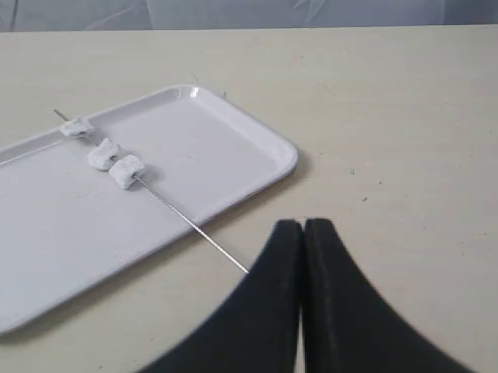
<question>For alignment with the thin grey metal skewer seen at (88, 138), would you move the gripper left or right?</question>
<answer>left</answer>
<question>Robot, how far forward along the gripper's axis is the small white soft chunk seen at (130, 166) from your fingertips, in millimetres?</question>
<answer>282 millimetres</answer>
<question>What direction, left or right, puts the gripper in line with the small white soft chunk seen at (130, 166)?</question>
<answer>left</answer>
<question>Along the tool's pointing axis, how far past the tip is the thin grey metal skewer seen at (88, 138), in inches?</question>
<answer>12.9 inches</answer>
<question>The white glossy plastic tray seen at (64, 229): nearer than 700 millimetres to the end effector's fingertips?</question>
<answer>yes</answer>
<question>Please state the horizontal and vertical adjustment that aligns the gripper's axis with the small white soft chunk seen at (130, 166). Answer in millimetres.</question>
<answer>145 millimetres to the left, then 109 millimetres down</answer>
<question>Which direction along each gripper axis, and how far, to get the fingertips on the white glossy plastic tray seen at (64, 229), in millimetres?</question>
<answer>172 millimetres to the left, then 127 millimetres down, then 213 millimetres forward</answer>
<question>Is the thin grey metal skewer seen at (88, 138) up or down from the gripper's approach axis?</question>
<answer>down</answer>
